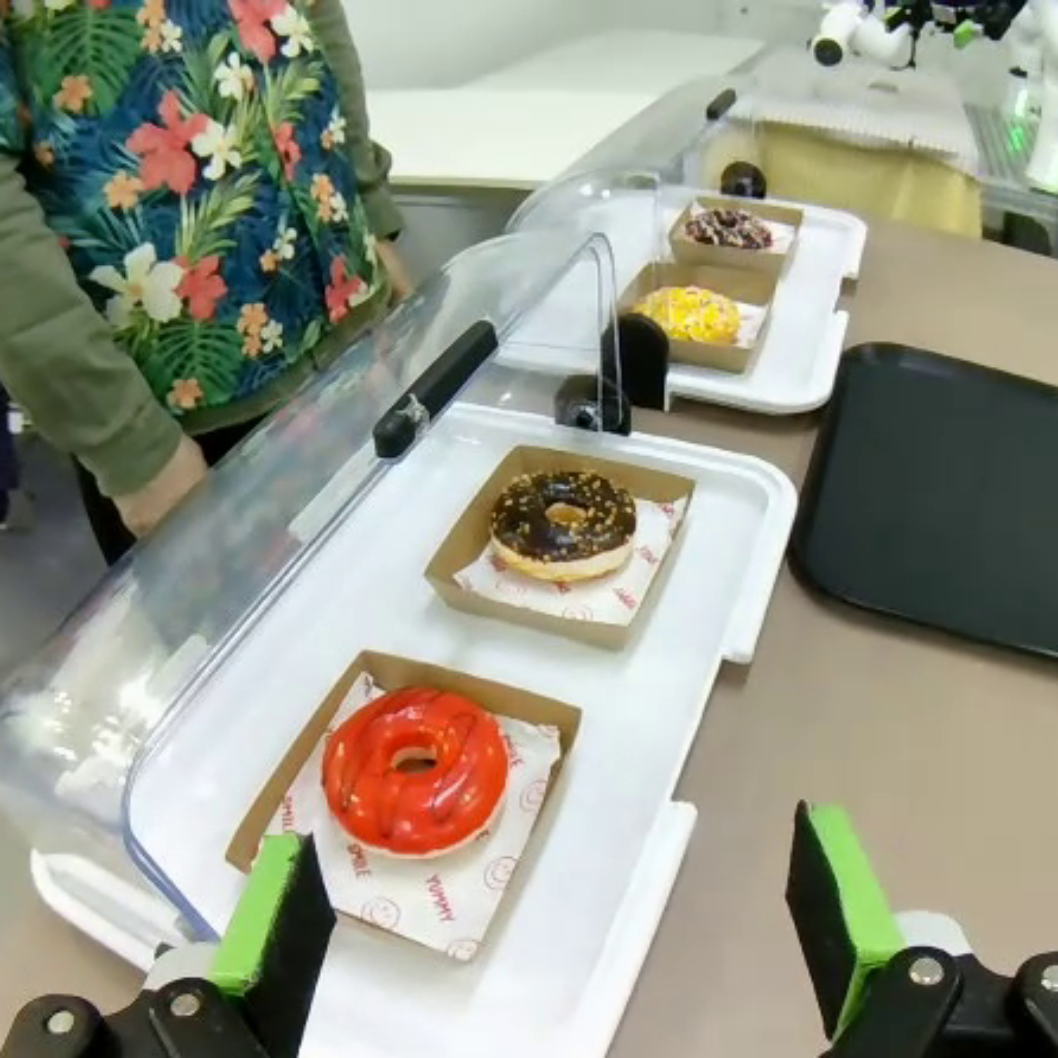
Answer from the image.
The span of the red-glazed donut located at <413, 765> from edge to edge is 9.3 cm.
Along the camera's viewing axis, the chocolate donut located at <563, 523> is 55.2 cm out.
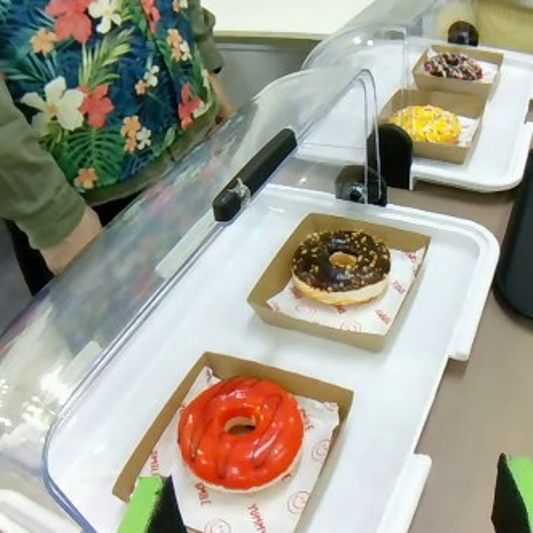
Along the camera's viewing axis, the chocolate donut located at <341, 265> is 55.2 cm out.
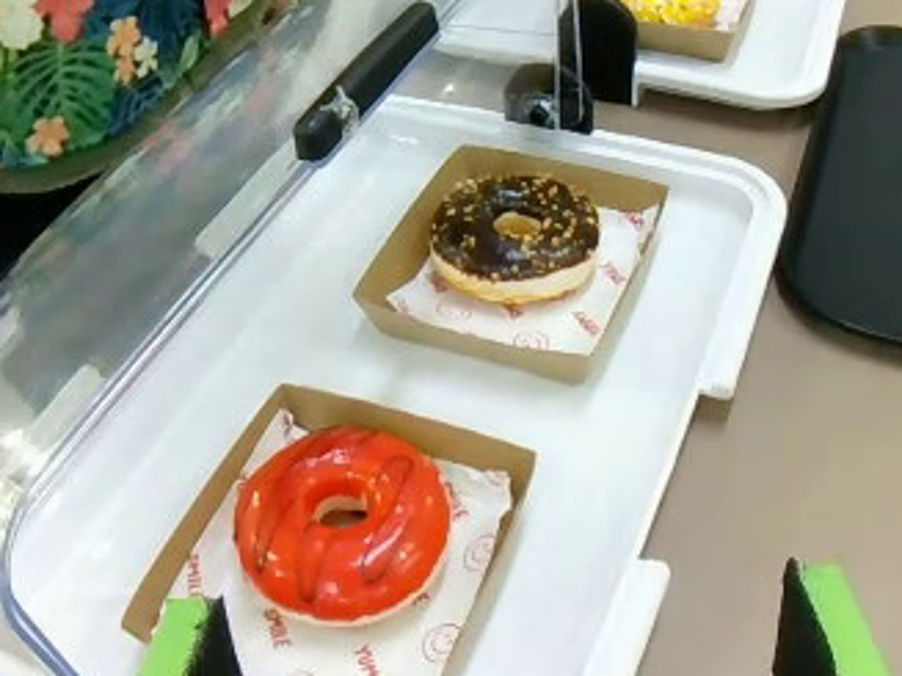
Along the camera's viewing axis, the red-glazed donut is 43.5 cm out.
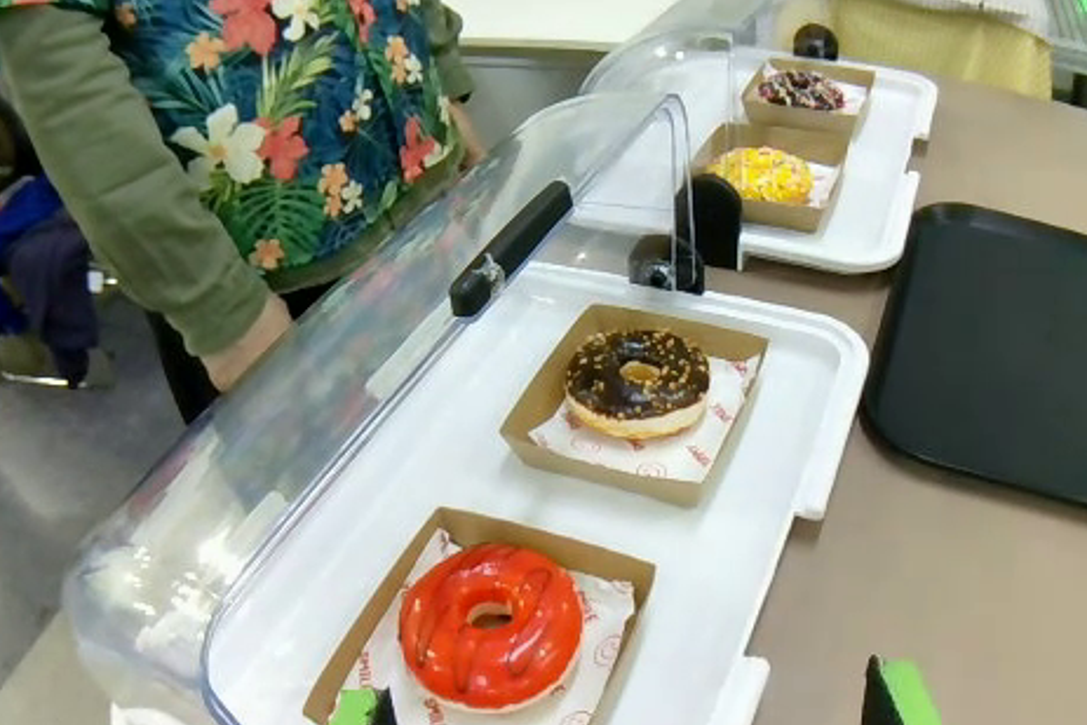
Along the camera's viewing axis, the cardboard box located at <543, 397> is 54.6 cm out.
